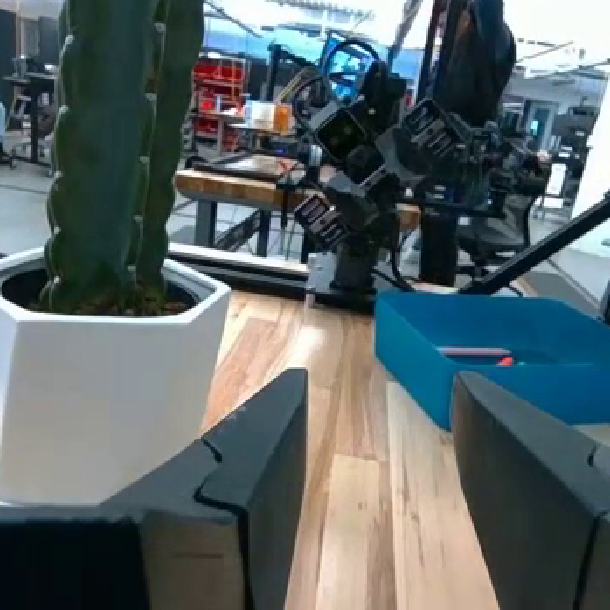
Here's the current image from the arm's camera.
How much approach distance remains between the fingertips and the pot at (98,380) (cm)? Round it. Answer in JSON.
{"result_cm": 15}
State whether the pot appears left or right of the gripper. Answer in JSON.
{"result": "left"}
